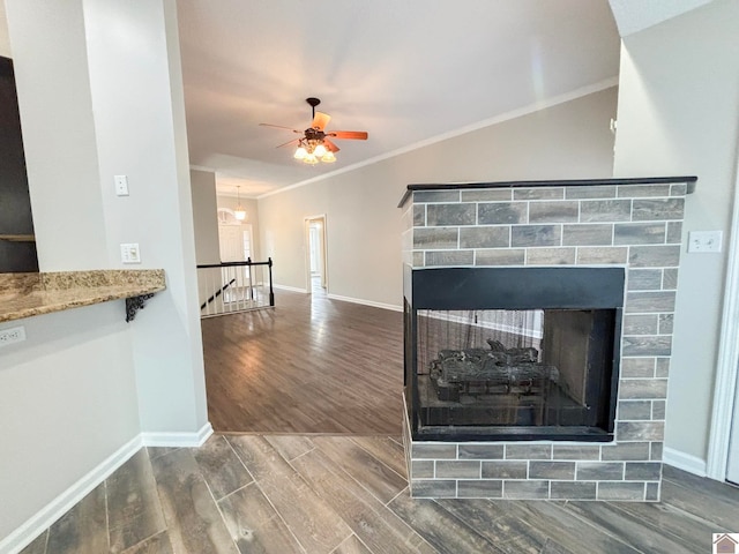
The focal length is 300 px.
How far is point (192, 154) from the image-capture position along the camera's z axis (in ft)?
16.8

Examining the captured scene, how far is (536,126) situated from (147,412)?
449 centimetres

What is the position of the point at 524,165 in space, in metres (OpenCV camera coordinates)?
(1.87, -1.34, 3.64)

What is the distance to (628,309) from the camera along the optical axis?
132cm

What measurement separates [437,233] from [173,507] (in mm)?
1722

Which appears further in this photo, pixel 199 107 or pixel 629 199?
pixel 199 107

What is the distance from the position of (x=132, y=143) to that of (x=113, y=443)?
5.40 ft

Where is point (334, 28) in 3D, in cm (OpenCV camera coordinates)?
(-26, -185, 226)

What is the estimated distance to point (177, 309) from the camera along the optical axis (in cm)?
176

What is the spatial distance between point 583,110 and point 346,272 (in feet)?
15.3

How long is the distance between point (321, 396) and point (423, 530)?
1366mm

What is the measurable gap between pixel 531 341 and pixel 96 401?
7.33 ft

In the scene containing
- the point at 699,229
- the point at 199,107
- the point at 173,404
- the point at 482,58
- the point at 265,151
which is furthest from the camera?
the point at 265,151

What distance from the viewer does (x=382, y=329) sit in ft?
14.6

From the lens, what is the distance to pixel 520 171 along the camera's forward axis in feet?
12.1

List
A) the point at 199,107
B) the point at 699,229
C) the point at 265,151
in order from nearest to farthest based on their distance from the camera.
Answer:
the point at 699,229 → the point at 199,107 → the point at 265,151

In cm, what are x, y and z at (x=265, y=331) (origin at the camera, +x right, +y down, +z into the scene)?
(-152, 80, 440)

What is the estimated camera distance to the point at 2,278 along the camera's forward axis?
4.96 feet

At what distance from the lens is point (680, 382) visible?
157 cm

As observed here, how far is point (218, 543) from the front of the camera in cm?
121

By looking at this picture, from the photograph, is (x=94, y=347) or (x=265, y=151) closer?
(x=94, y=347)

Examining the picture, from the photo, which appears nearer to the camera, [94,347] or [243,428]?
[94,347]

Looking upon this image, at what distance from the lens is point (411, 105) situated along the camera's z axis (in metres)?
3.51
